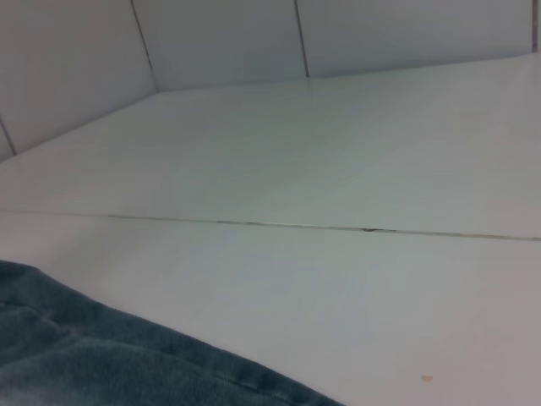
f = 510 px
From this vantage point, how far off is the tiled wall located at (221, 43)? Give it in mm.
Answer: Depth: 1046mm.
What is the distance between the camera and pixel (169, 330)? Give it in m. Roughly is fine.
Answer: Approximately 0.32m.
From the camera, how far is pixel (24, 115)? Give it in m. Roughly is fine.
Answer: The camera is 0.87m from pixel (24, 115).
